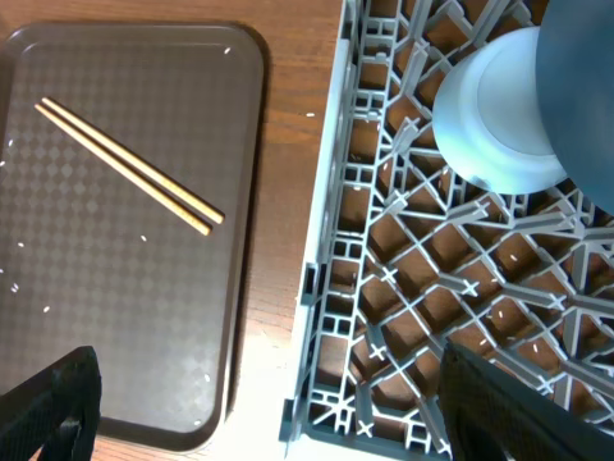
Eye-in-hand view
Any idea how far the spot at (77, 85) is from the spot at (264, 97) in centimetres?
20.4 cm

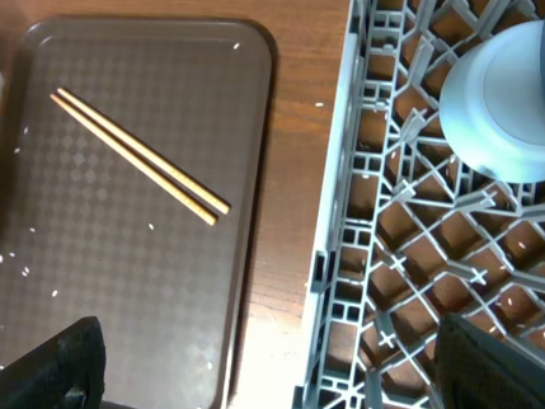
Any idea how far the spot at (277, 139) is from the spot at (451, 186) in centimetres?
16.5 cm

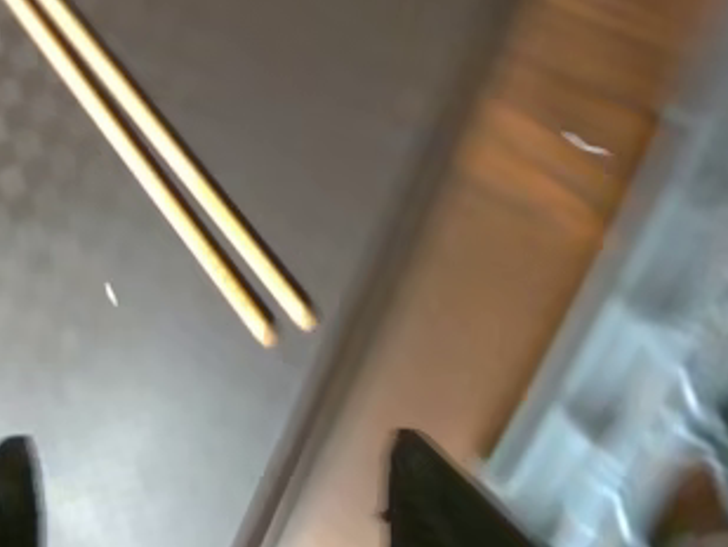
Any idea how far the spot at (653, 123) is from the spot at (354, 114) in centimetres?
11.5 cm

